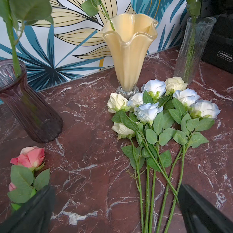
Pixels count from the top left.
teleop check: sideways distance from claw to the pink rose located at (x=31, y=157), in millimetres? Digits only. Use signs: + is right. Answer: -220
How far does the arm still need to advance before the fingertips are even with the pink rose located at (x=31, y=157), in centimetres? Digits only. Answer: 19
